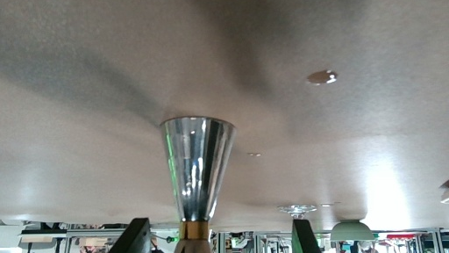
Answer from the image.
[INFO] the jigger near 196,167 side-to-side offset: 0.012 meters to the left
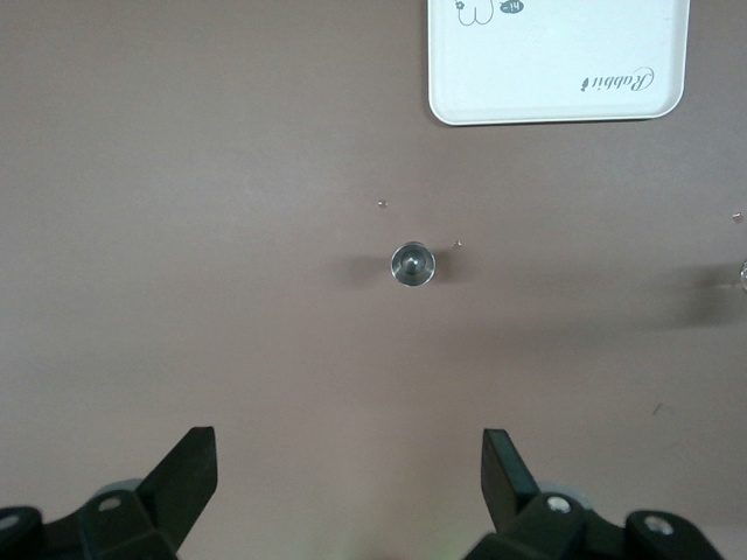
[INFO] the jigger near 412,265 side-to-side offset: 0.056 meters to the right
